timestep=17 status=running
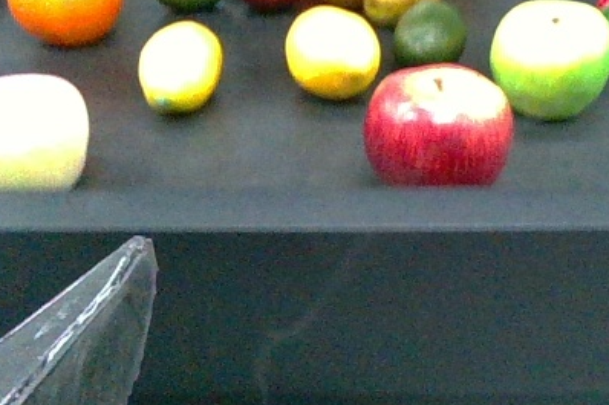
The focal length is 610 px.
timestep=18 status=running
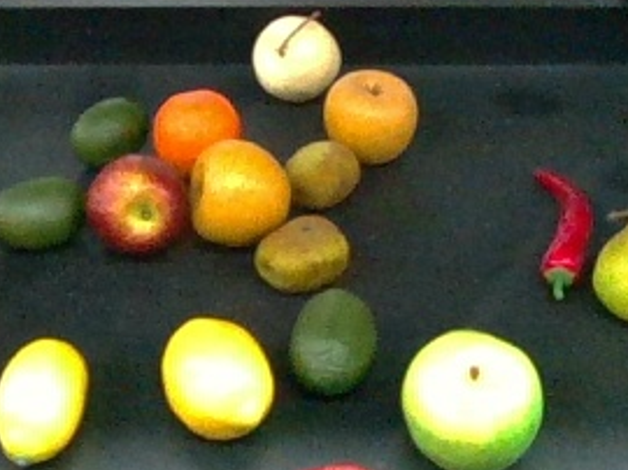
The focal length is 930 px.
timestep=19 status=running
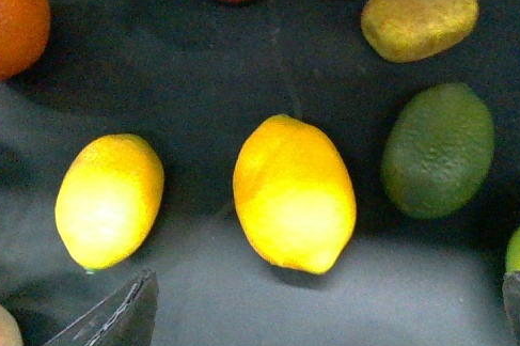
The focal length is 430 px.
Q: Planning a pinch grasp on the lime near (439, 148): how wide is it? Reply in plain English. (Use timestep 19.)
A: Around 5.5 centimetres across.
